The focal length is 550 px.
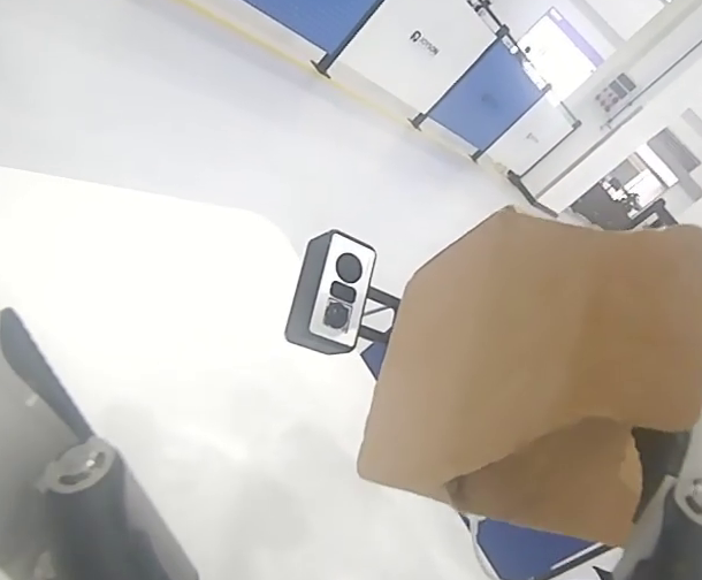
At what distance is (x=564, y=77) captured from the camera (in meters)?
6.11

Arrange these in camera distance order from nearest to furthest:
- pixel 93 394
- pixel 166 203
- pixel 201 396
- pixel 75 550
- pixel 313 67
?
pixel 75 550
pixel 93 394
pixel 201 396
pixel 166 203
pixel 313 67

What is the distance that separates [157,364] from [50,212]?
0.17 meters

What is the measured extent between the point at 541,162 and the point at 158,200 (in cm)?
619.5

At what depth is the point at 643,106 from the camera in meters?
5.26

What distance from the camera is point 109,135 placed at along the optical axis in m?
1.94

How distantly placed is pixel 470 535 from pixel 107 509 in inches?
24.31

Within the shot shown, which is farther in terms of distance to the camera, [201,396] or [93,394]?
[201,396]

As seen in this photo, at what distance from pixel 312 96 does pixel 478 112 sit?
6.963 ft

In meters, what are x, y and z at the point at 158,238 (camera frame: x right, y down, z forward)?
(-0.199, -0.053, 0.588)

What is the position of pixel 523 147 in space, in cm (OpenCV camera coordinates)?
(189.2, -156.5, 600.1)

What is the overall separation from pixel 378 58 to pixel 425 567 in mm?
4215

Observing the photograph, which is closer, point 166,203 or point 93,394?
point 93,394

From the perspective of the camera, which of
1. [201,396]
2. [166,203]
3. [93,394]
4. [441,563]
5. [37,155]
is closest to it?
[93,394]

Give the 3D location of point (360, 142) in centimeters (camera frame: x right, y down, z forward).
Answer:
(7.0, -100.3, 380.2)

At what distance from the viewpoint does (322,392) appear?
0.60 m

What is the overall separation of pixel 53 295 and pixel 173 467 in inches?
6.64

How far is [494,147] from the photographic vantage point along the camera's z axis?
227.71 inches

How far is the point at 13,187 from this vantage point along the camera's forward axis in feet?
1.63

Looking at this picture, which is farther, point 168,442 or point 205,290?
point 205,290

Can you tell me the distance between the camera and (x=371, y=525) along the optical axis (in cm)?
51.7

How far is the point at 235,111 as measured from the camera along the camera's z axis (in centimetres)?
275.9

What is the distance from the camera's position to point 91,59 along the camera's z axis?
85.36 inches
